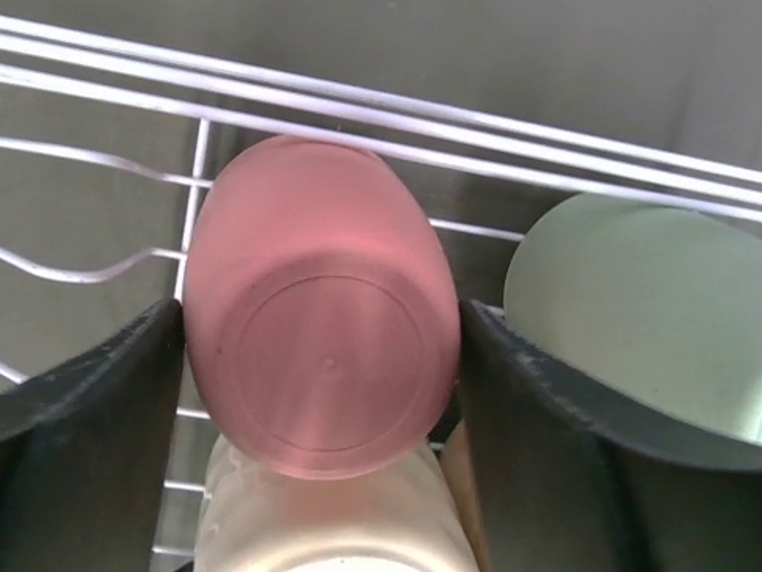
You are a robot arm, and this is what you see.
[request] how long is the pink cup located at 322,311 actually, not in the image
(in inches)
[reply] 3.3
